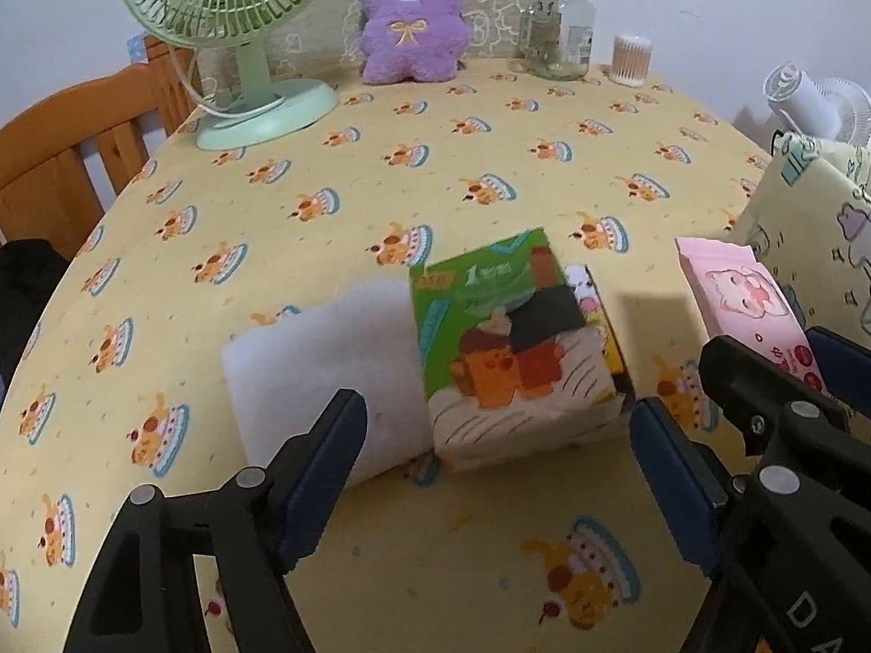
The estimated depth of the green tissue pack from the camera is 118 mm.
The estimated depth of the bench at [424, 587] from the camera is 104 mm.
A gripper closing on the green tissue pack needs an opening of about 51 mm.
